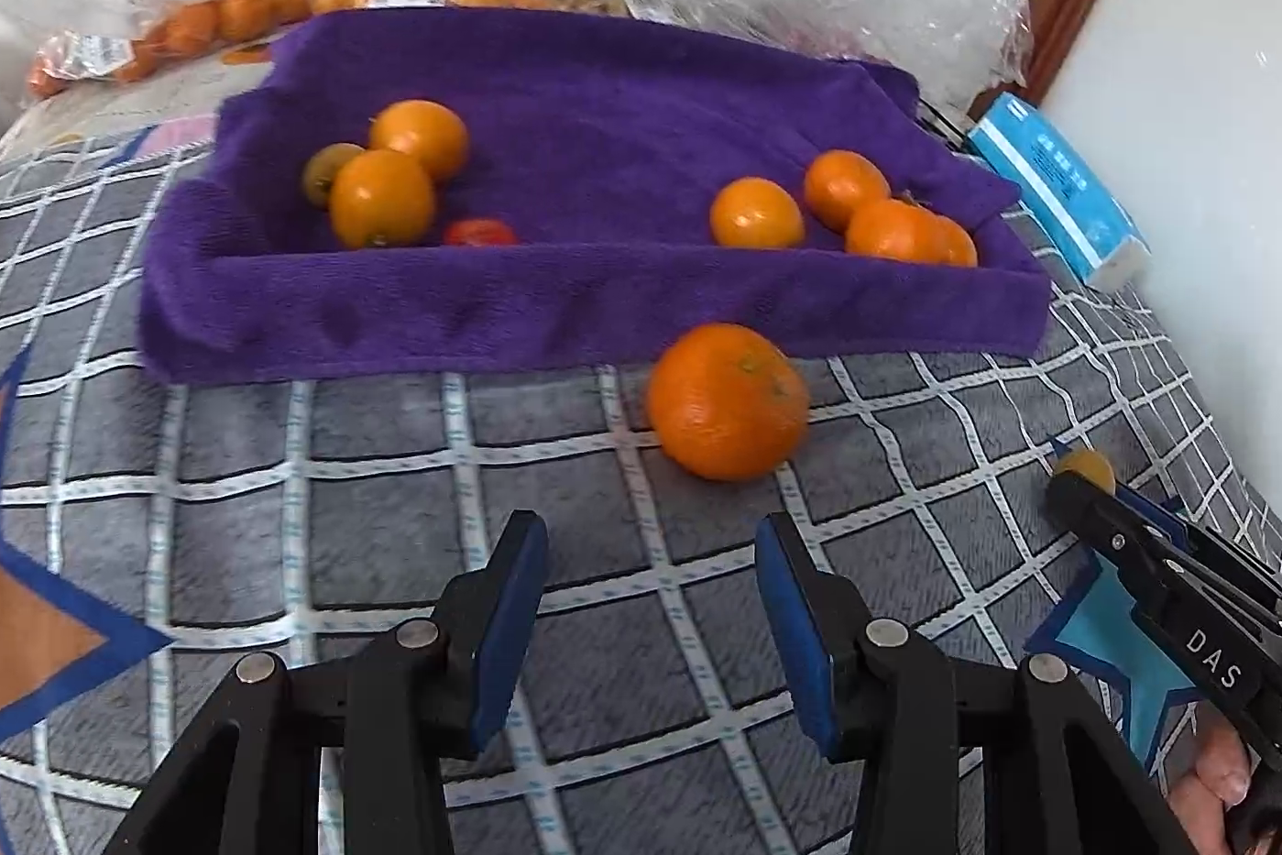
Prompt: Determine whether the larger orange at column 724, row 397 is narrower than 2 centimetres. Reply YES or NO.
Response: NO.

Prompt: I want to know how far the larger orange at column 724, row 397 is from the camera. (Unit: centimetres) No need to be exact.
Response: 13

